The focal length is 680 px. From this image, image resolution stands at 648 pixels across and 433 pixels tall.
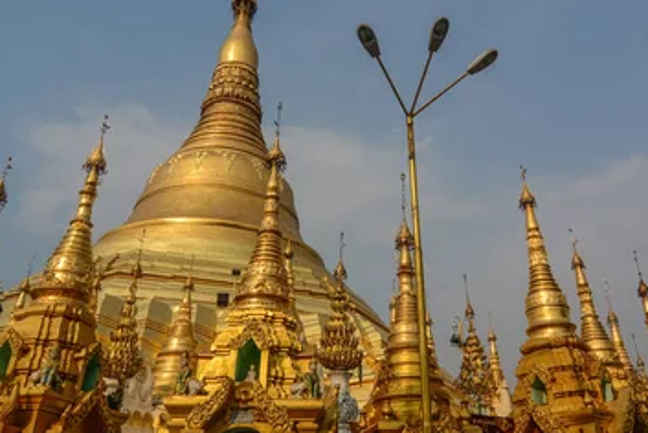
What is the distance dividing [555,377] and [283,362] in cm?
643

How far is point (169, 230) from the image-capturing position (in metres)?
36.6

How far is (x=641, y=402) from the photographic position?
15.8 m

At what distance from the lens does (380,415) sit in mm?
13662

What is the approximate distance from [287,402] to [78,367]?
4785 millimetres

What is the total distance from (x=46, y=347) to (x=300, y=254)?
25.5 meters

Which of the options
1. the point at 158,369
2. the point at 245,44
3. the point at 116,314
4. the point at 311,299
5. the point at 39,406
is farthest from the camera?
the point at 245,44

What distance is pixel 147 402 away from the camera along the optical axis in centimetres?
2227

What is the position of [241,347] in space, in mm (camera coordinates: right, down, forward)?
(-1593, 2539, 13353)

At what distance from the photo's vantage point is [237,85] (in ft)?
150

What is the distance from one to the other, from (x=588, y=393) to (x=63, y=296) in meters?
11.6

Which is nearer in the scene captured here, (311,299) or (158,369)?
(158,369)

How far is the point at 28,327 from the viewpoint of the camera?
46.3 feet

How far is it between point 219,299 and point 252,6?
2882cm

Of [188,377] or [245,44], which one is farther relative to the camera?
[245,44]

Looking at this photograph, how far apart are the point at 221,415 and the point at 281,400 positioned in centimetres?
106

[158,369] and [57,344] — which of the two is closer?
[57,344]

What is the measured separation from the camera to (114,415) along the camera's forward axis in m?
13.8

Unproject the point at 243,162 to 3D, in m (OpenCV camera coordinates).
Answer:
(-4.78, -3.22, 40.49)

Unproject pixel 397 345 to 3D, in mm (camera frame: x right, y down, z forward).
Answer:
(1608, 2818, 14896)

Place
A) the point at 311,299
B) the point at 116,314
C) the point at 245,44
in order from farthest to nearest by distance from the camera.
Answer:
the point at 245,44
the point at 311,299
the point at 116,314

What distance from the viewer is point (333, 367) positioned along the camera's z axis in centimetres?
1875

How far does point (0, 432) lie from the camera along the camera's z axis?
39.8ft
